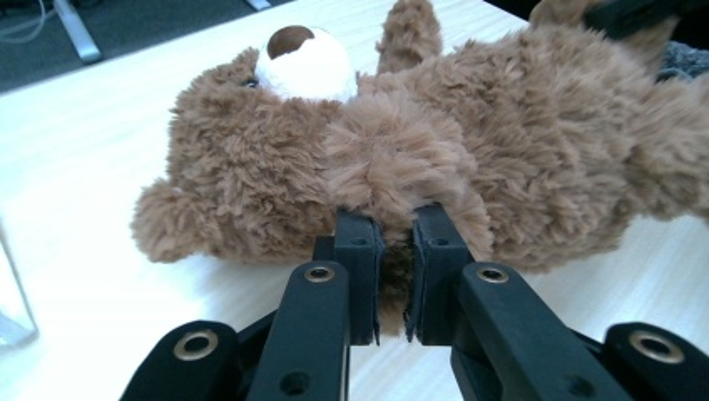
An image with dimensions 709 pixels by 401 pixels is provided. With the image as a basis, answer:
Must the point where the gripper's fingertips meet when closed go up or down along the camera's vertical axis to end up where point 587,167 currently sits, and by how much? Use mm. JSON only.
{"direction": "up", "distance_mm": 19}

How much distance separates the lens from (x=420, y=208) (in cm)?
10.3

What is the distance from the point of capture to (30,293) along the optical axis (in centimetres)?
21.4

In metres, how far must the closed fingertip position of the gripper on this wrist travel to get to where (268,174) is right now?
0.052

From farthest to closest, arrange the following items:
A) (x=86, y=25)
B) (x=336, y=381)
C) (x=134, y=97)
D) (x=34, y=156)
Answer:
(x=86, y=25)
(x=134, y=97)
(x=34, y=156)
(x=336, y=381)

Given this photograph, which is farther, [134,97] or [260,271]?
[134,97]

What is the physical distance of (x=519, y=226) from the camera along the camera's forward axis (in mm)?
144

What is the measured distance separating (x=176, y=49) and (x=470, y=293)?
410 mm

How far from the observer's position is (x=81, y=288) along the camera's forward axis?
0.216 metres

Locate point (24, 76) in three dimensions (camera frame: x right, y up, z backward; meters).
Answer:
(-1.204, 0.454, -1.319)

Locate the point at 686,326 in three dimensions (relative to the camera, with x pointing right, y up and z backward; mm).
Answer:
(209, -80, -225)

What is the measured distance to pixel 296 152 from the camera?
13.6cm

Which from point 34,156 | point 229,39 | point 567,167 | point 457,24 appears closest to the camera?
point 567,167

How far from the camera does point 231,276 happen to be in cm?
22.6

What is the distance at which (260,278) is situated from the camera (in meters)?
0.227

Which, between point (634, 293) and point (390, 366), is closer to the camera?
point (390, 366)

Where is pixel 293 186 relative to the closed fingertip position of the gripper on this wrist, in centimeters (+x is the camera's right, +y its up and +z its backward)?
(-3.3, 1.2, -2.1)

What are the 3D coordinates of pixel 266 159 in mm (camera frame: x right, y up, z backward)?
(-32, 15, -137)

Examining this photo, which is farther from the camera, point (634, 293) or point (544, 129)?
point (634, 293)

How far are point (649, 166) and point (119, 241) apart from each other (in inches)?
11.40

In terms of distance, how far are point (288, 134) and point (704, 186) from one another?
157mm

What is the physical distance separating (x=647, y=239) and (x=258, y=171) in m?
0.286

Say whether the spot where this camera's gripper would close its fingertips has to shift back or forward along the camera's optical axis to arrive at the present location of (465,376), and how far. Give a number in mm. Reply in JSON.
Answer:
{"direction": "back", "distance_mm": 39}

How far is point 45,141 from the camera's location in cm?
28.9

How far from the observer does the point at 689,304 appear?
0.234m

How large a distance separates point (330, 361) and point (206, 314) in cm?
18.5

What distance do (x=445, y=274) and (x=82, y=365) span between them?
8.28 inches
